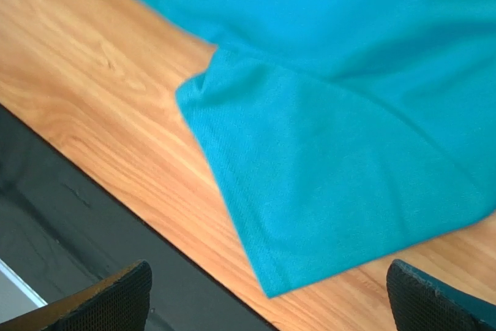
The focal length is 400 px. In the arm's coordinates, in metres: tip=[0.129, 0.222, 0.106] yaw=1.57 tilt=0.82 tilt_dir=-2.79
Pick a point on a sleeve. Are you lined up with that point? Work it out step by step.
Sleeve: pixel (318, 175)
Going straight down, the gripper lands at: (330, 229)
Gap right in the picture ≈ -0.007 m
Gap up in the picture ≈ 0.033 m
Picture right, in the arm's axes = (cos(yaw), sin(yaw)) = (cos(1.57), sin(1.57)) = (0.001, 1.000)
Picture up, in the arm's axes = (-sin(yaw), cos(yaw)) = (-1.000, 0.001)
Move = gap right × picture right + gap up × picture up = -0.007 × (0.001, 1.000) + 0.033 × (-1.000, 0.001) = (-0.033, -0.007) m
New position = tip + move = (0.129, 0.222) + (-0.033, -0.007) = (0.096, 0.215) m
Distance to move = √((-0.033)² + (-0.007)²) = 0.034 m
Lined up (within 0.02 m)? 0.034 ≥ 0.02, so no
